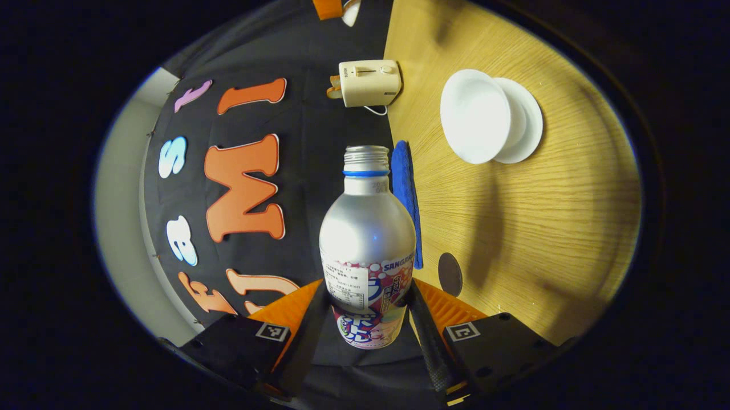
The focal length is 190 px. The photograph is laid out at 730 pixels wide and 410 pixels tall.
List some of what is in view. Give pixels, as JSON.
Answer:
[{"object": "silver water bottle", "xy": [367, 244]}]

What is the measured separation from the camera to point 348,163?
0.344 feet

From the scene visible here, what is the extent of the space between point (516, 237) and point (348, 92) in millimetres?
482

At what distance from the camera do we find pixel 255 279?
566 mm

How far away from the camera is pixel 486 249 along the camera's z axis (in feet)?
0.583

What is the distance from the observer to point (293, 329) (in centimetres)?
6.9

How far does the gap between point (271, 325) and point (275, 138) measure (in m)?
0.626

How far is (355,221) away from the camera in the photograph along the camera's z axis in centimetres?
9.6

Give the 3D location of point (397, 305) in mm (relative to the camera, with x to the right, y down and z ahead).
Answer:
(23, 76, 107)

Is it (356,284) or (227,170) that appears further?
(227,170)

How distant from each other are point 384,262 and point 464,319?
6.1 centimetres

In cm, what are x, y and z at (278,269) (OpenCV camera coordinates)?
(-30.7, 24.7, 56.3)

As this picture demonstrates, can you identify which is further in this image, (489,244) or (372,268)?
(489,244)

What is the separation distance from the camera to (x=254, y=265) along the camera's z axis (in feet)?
1.812

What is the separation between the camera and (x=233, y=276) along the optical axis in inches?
21.83

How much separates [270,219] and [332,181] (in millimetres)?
250

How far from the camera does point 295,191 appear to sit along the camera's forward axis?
55.0 centimetres
